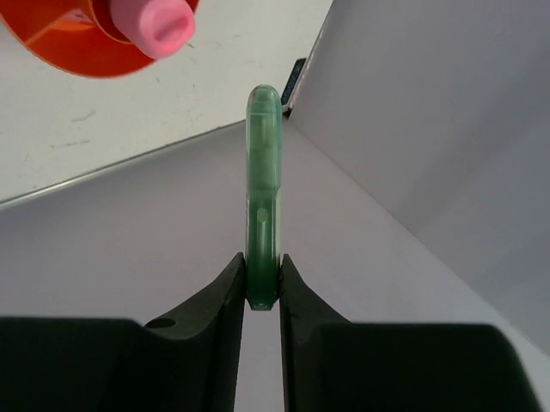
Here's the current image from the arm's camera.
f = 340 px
1. What depth does the camera see pixel (x=496, y=148) at (centimetres)? Just the number.
53.2
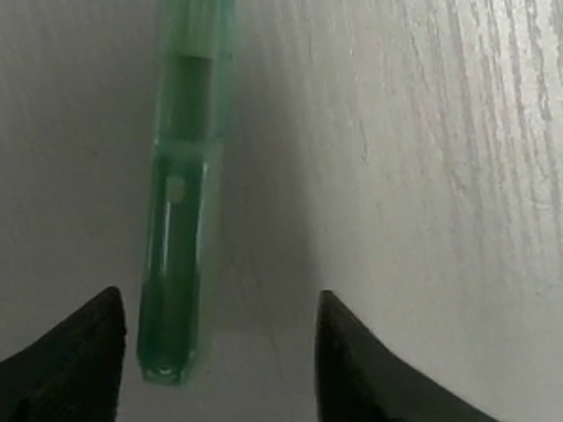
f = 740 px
2. What depth does the camera see pixel (x=277, y=178) at (centimetres)? Just the number.
15.3
